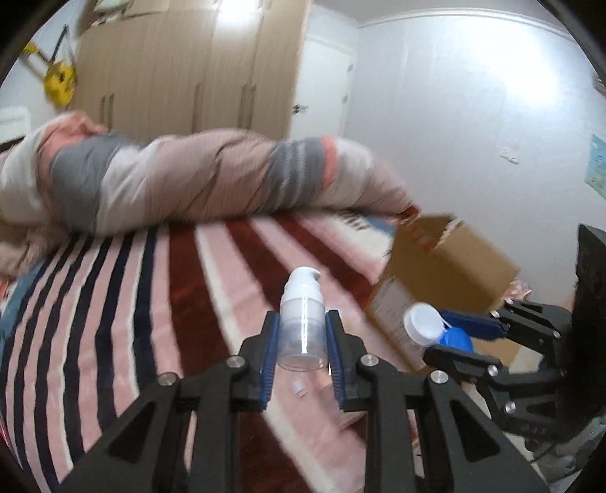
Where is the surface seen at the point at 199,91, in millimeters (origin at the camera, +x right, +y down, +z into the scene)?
(-849, -1366, 1433)

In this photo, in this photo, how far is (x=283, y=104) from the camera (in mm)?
1847

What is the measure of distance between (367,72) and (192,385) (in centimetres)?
326.9

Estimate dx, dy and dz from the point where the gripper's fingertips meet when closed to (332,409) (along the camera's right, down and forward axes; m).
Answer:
(0.037, 0.146, 0.097)

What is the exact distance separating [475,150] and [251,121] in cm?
199.3

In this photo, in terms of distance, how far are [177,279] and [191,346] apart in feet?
0.520

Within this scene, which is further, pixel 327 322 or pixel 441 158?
pixel 441 158

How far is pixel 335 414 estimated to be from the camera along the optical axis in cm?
22.3

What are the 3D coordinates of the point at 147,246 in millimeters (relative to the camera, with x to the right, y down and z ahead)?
(-372, -23, 469)

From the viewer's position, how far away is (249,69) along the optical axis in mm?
1502

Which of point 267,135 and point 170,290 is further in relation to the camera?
point 267,135

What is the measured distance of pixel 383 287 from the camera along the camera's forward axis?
0.315 meters

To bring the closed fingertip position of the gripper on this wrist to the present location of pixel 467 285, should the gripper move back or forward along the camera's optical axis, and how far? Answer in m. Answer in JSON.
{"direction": "forward", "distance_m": 0.060}

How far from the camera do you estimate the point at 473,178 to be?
1484 mm

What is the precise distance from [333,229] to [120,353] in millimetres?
559

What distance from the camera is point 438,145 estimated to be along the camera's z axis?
1715 millimetres

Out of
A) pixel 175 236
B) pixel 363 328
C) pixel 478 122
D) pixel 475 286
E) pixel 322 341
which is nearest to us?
pixel 322 341

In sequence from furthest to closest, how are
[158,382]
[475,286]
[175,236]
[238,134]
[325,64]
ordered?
[325,64]
[238,134]
[175,236]
[475,286]
[158,382]

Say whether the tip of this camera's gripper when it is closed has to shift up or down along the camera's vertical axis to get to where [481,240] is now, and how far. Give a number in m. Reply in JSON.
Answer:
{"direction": "up", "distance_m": 0.062}

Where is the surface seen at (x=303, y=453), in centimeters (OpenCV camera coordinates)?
(0.1, 20.8, 18.0)

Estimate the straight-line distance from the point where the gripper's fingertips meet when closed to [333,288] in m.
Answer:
0.279

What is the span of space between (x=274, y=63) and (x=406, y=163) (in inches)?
64.78

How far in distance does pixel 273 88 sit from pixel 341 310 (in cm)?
212.8

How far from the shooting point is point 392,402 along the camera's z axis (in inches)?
2.27

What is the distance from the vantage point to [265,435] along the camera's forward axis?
191mm

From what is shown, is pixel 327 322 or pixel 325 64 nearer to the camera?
pixel 327 322

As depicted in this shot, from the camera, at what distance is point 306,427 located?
0.206m
